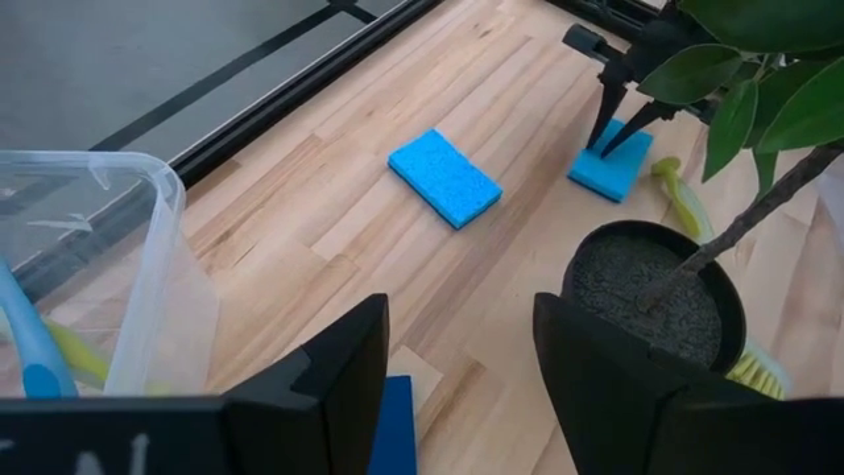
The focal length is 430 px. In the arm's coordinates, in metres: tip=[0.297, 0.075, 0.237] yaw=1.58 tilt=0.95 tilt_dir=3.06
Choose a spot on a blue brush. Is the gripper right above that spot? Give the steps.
Blue brush: pixel (45, 374)
Where the gripper would land: (399, 452)
Error right in the image ~ -0.206 m
Error up in the image ~ 0.027 m
Image right, in the arm's axes = (cos(yaw), sin(yaw)) = (cos(1.58), sin(1.58)) = (-0.009, 1.000)
Image up, in the arm's axes = (-sin(yaw), cos(yaw)) = (-1.000, -0.009)
Move = error right * image right + error up * image up = -0.206 * (-0.009, 1.000) + 0.027 * (-1.000, -0.009) = (-0.025, -0.206) m
Goal = tip + move = (0.297, 0.075) + (-0.025, -0.206) = (0.272, -0.131) m
Length of the move = sqrt((-0.025)**2 + (-0.206)**2) = 0.208 m
Lined up (within 0.02 m)? 0.208 >= 0.02, so no
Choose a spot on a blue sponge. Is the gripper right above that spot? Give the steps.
Blue sponge: pixel (431, 165)
Where the gripper would land: (399, 452)
Error right in the image ~ 0.021 m
Error up in the image ~ 0.258 m
Image right, in the arm's axes = (cos(yaw), sin(yaw)) = (cos(1.58), sin(1.58)) = (-0.009, 1.000)
Image up, in the arm's axes = (-sin(yaw), cos(yaw)) = (-1.000, -0.009)
Move = error right * image right + error up * image up = 0.021 * (-0.009, 1.000) + 0.258 * (-1.000, -0.009) = (-0.258, 0.019) m
Goal = tip + move = (0.297, 0.075) + (-0.258, 0.019) = (0.039, 0.094) m
Length of the move = sqrt((-0.258)**2 + 0.019**2) = 0.259 m
Lined up (within 0.02 m)? 0.259 >= 0.02, so no
